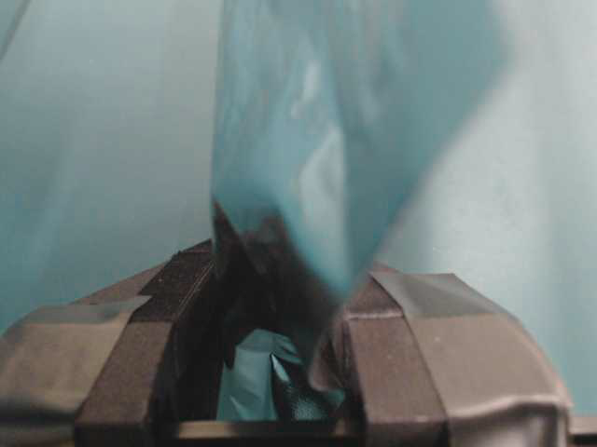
[request] Could you check if pixel (x=591, y=370) is closer to the camera than 9 inches? (yes/no)
[reply] yes
[request] Could you check if pixel (x=487, y=416) is closer to the camera than 4.8 inches? (yes/no)
[reply] yes
[request] Could you check if pixel (x=534, y=298) is closer to the camera than 12 inches? (yes/no)
[reply] yes
[request] Could you check if pixel (x=540, y=226) is closer to the camera than 5 inches? (yes/no)
[reply] no
[request] Could you check if pixel (x=125, y=365) is closer to the camera than 1.8 inches? (yes/no)
[reply] no
